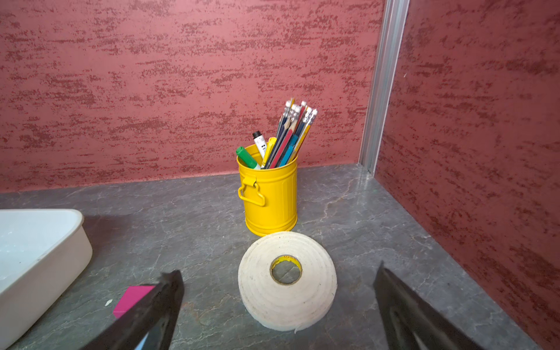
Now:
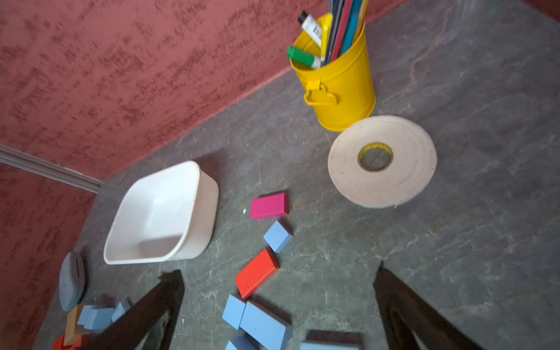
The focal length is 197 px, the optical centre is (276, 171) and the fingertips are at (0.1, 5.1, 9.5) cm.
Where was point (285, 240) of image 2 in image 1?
out of view
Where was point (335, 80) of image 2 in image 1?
[267, 185]
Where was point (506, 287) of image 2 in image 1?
out of view
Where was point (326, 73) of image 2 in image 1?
[262, 175]
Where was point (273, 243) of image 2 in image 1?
out of view
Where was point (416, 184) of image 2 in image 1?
[317, 307]
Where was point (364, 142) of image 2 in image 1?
[280, 252]
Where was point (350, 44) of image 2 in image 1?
[285, 162]
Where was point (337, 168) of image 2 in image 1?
[248, 271]
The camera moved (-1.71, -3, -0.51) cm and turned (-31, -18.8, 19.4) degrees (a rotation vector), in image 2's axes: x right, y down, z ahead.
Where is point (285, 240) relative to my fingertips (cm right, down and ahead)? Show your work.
In image 1: out of view, so can't triangulate
Depth ≈ 27.0 cm
Right of the camera ≈ 1.3 cm
Down from the camera ≈ 8.8 cm
Offset = (right, down, depth) - fingertips = (1.3, 8.8, 27.0) - (0.1, 5.1, 9.5) = (1.2, 3.7, 17.5) cm
Between the fingers? no
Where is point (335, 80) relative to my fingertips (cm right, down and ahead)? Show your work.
In image 1: (267, 185)
Lens distortion: small, but non-square pixels can throw off triangulation
Depth ≈ 23.2 cm
Right of the camera ≈ 7.0 cm
Down from the camera ≈ -10.0 cm
Offset = (right, down, depth) - fingertips = (7.0, -10.0, 23.2) - (0.1, 5.1, 9.5) = (6.9, -15.1, 13.7) cm
Between the fingers? no
